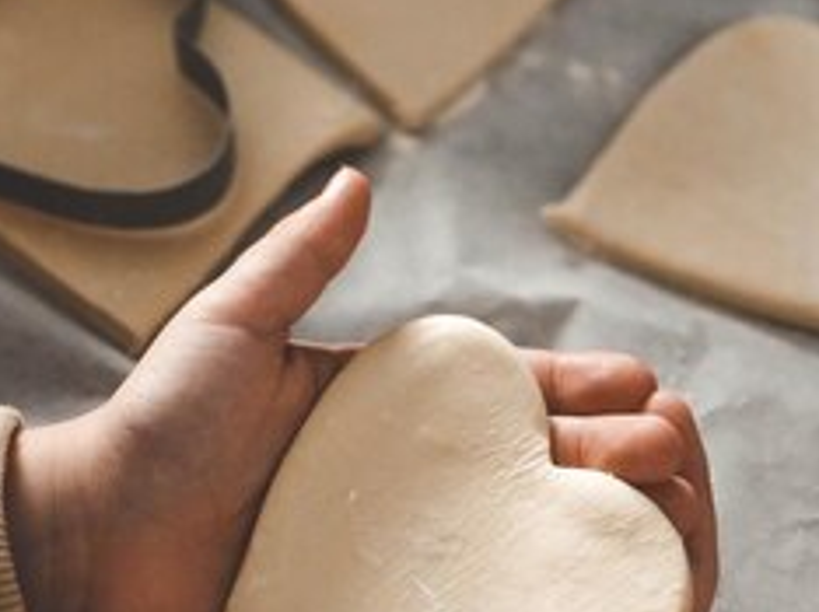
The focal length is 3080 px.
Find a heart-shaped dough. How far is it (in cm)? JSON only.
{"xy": [442, 557], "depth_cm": 59.3}
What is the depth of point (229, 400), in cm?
60.0
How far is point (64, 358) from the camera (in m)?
0.672
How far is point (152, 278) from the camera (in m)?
0.676
